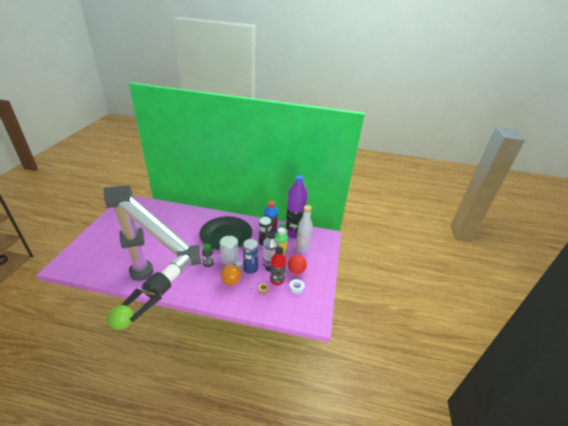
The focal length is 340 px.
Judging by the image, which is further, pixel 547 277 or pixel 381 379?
pixel 381 379

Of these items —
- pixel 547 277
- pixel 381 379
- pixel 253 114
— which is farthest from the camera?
pixel 381 379

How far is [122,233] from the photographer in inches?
47.79

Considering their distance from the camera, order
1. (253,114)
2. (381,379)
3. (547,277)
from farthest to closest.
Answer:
(381,379) > (253,114) > (547,277)

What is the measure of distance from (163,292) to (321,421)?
1.29 meters

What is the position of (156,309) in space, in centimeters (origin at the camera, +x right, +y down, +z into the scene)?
(-86.6, 65.5, 228.7)

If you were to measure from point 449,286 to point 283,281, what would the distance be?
183.1cm

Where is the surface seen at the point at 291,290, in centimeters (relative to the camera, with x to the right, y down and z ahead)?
(3.0, 30.7, 132.8)

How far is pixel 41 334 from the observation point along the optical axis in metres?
2.09

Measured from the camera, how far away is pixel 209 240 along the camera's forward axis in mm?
1526

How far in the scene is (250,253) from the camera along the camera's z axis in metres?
1.32

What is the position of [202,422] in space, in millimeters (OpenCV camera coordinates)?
(-423, 1090, 1753)

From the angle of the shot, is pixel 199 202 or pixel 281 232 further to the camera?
pixel 199 202

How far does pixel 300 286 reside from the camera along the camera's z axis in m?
1.35

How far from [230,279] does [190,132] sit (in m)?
0.89

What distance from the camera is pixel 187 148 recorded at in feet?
6.07

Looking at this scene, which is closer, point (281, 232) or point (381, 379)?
point (281, 232)

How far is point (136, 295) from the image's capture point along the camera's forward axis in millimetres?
1005

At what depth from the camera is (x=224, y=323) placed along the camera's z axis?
2.23 m

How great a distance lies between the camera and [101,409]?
1.77 m

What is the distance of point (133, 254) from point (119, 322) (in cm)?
41.5

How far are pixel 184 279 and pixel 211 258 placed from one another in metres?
0.13

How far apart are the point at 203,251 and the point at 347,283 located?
150.8cm
